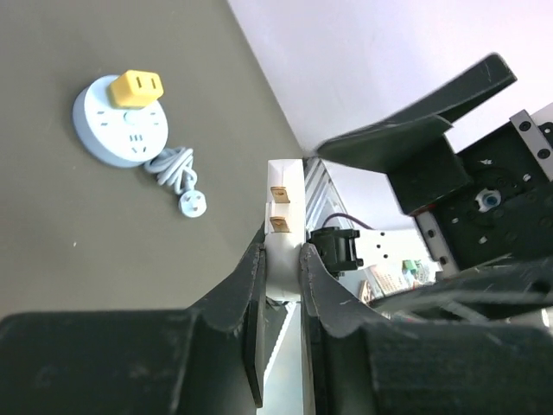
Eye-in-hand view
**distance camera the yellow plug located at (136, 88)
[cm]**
about 34.8cm

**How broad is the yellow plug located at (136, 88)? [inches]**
about 2.2in

